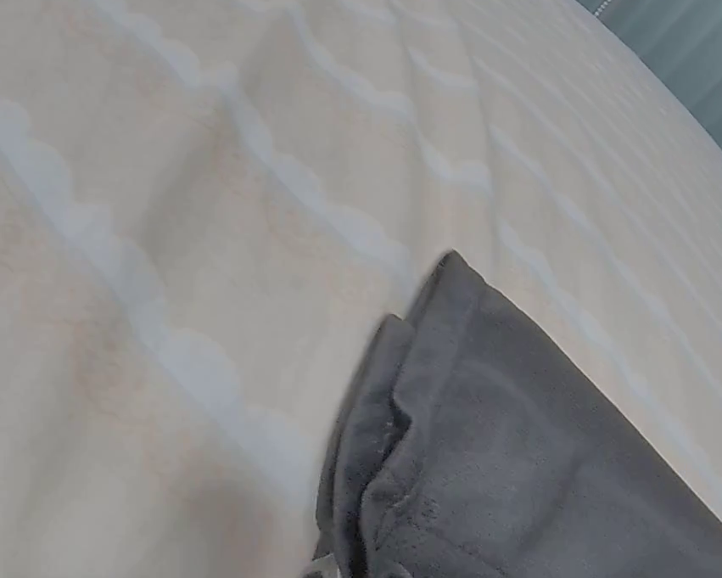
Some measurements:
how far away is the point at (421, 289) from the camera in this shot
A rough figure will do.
15 centimetres.
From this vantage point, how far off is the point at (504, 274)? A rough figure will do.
18 centimetres.
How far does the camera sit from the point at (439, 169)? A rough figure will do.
20 centimetres.
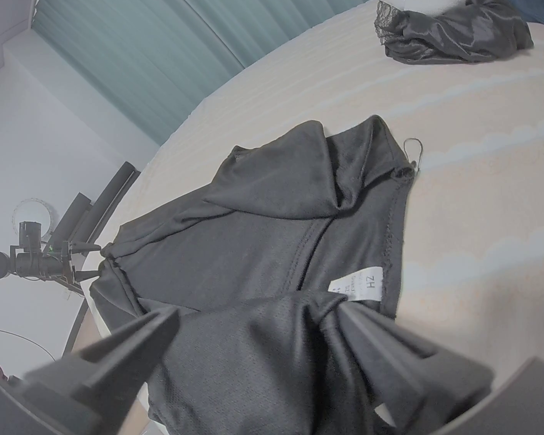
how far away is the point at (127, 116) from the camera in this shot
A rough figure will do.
185 centimetres.
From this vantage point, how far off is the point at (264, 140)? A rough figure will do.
28 centimetres.
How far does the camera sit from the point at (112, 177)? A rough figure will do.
183 centimetres.
